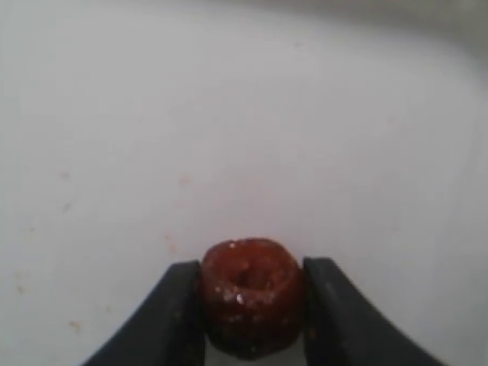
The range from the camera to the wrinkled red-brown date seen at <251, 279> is 10.8 cm.
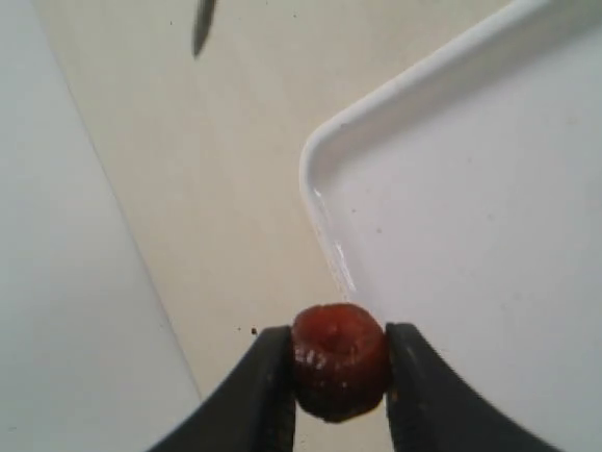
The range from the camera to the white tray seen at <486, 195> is 19.8 cm.
